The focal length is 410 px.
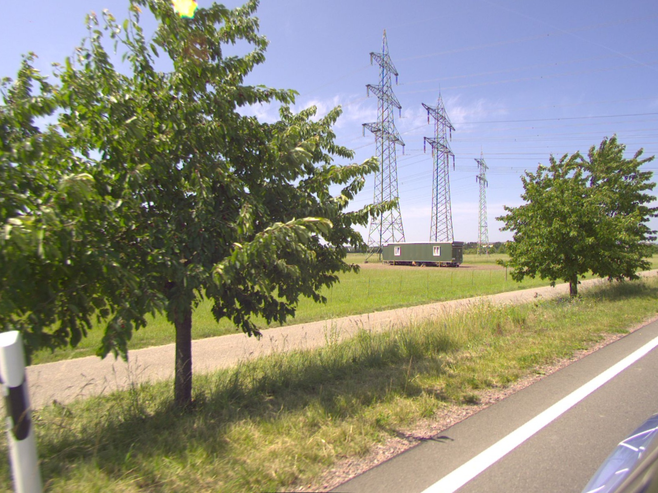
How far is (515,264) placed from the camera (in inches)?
598

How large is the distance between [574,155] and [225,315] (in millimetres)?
13544

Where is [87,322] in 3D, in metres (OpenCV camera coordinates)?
(-7.68, 2.34, 12.55)

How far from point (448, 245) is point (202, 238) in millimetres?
55718

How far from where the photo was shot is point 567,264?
47.0 ft

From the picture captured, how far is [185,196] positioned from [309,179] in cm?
154

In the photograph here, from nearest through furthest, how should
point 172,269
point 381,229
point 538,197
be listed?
1. point 172,269
2. point 538,197
3. point 381,229

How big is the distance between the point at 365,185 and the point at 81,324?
10.4m

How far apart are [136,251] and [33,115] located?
60.6 inches

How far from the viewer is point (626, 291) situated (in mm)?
14473

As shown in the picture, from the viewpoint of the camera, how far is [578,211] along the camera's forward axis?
13581 millimetres

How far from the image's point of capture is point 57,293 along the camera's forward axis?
3.55 metres

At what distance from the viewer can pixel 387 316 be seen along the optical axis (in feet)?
50.6

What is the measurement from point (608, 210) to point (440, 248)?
43.3 meters

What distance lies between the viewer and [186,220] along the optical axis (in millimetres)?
4417

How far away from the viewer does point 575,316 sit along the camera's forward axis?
31.7 feet

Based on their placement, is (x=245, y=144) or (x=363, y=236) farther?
(x=363, y=236)

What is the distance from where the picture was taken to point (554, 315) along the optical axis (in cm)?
1008

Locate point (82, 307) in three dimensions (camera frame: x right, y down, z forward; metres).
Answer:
(-2.39, 0.57, 3.82)

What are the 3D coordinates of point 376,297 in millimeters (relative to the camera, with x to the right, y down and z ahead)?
(2305, 2432, 20404)

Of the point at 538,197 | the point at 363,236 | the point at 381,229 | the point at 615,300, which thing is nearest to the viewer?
the point at 363,236

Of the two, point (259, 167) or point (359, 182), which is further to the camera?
point (359, 182)

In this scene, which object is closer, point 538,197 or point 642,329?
point 642,329
